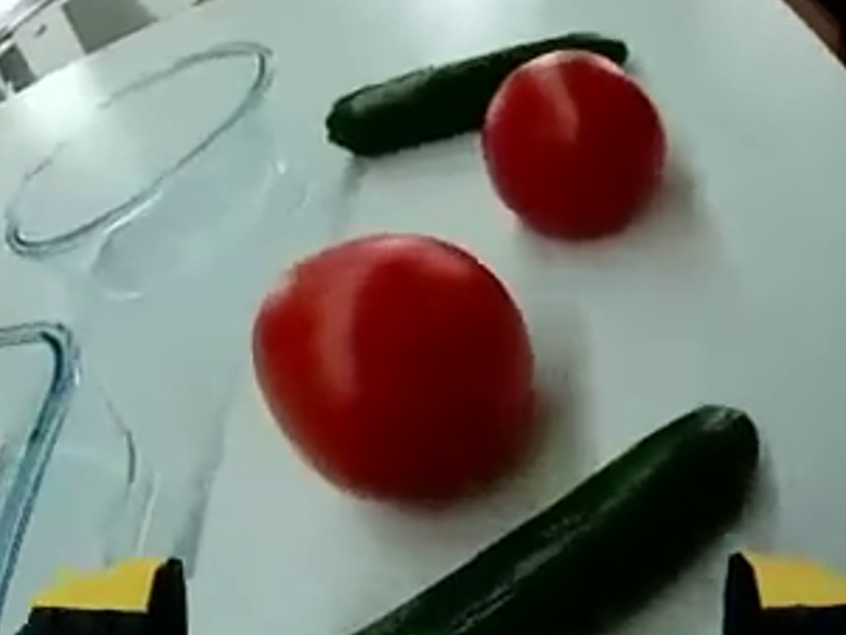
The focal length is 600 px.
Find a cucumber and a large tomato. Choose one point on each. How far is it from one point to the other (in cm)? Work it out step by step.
Cucumber: pixel (566, 574), depth: about 11.4 cm
Large tomato: pixel (392, 349), depth: about 13.1 cm
Offset across the image: about 6.0 cm
Depth offset = 13.1 - 11.4 = 1.7 cm
Total distance = sqrt(offset across the image^2 + depth offset^2) = sqrt(6.0^2 + 1.7^2) = 6.2 cm
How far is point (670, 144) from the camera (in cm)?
24.2
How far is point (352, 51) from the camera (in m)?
0.406
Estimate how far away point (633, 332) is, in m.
0.185
